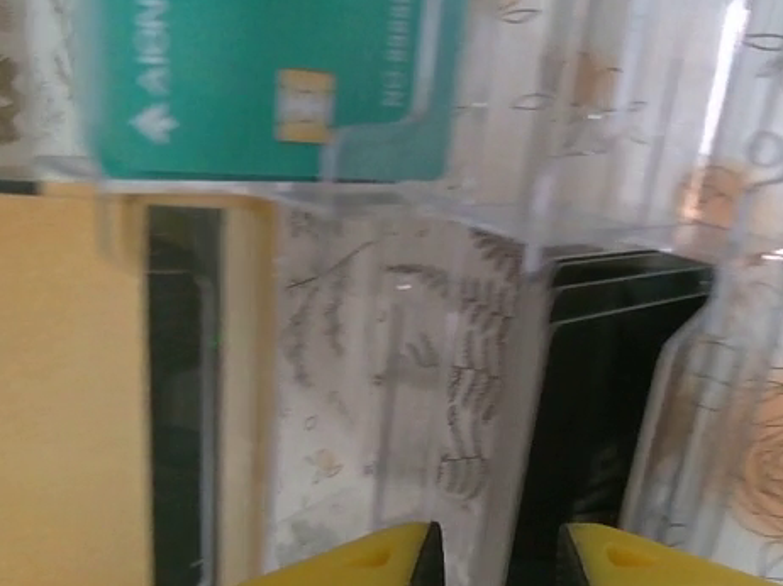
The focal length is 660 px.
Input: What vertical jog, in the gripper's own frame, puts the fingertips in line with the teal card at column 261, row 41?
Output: up: 2.6 inches
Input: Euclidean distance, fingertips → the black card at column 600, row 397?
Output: 1.4 inches
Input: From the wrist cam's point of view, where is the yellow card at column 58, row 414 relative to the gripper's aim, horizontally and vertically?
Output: left: 2.8 inches; up: 0.4 inches
